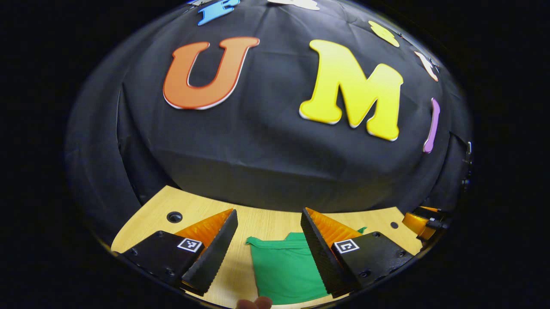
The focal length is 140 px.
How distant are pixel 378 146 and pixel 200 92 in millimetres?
536

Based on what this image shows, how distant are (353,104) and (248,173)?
358 mm

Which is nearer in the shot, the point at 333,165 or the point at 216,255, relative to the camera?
the point at 216,255

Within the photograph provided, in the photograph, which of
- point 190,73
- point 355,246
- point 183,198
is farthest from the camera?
point 183,198

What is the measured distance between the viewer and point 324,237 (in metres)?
0.080

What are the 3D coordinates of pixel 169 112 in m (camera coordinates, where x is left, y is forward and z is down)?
(0.313, 0.305, -0.152)

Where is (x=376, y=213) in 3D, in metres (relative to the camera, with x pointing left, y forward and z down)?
(-0.457, 0.435, 0.289)

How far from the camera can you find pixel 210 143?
0.344 meters

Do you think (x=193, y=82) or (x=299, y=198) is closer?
(x=193, y=82)

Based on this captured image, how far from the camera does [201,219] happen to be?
32.9 cm

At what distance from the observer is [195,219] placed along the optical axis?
0.323m

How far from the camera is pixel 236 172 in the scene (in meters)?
0.374

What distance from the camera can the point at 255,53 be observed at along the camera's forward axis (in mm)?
263

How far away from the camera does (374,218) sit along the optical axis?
408 millimetres

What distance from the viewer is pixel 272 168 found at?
0.364 metres

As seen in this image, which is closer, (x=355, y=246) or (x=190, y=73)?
(x=355, y=246)

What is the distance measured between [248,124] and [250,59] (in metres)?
0.209

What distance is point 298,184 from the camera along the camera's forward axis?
384mm

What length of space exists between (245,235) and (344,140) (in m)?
0.396

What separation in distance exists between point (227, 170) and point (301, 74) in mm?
358

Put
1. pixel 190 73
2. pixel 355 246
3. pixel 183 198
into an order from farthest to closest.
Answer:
pixel 183 198
pixel 190 73
pixel 355 246

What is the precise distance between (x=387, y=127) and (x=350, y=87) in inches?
6.88

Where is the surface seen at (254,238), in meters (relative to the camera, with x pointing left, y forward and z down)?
(0.052, 0.306, 0.250)
